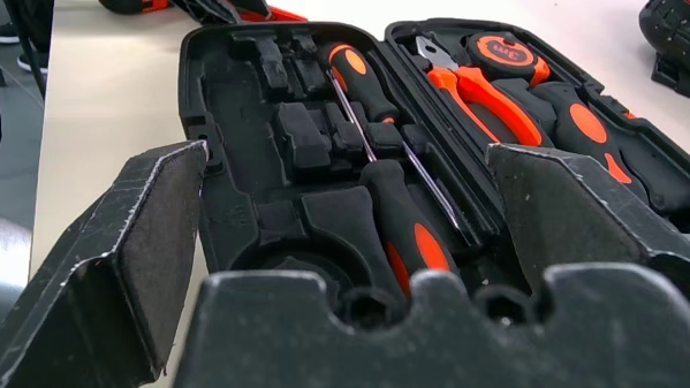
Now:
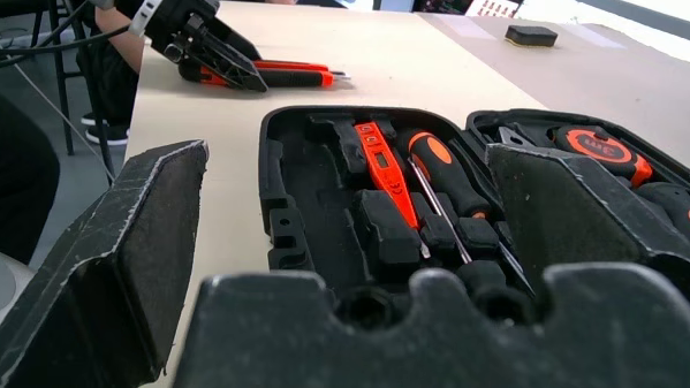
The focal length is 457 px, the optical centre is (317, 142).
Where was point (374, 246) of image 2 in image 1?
[289, 154]
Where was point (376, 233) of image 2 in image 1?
[290, 141]
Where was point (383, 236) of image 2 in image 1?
[296, 144]
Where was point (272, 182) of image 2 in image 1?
[192, 100]
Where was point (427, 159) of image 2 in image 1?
[344, 71]
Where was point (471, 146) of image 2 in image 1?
[387, 57]
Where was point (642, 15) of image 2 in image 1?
out of view
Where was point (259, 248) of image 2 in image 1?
hidden
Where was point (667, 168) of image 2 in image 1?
[562, 68]
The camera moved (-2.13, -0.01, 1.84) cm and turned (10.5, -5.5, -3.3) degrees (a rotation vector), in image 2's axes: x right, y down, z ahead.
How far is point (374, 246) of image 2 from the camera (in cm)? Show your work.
In image 1: (289, 154)
Lens distortion: small
Corrected for the turn = (289, 154) rotated by (-10.5, 5.5, 3.3) degrees = (330, 239)
Disparity in x = 330 − 374 = -44 px
Pixels from centre = 330 − 317 = 13 px
Depth = (focal length × move right − pixels from centre × move ahead) ÷ disparity = (457 × (-2.13) − 13 × 1.84) ÷ (-44) = (-973.41 − 23.92) ÷ (-44) = -997.33 ÷ (-44) = 22.7 cm
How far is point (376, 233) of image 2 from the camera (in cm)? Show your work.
In image 1: (290, 141)
Lens distortion: small
Corrected for the turn = (290, 141) rotated by (-10.5, 5.5, 3.3) degrees = (332, 225)
Disparity in x = 332 − 376 = -44 px
Pixels from centre = 332 − 317 = 15 px
Depth = (focal length × move right − pixels from centre × move ahead) ÷ disparity = (457 × (-2.13) − 15 × 1.84) ÷ (-44) = (-973.41 − 27.6) ÷ (-44) = -1001.01 ÷ (-44) = 22.8 cm
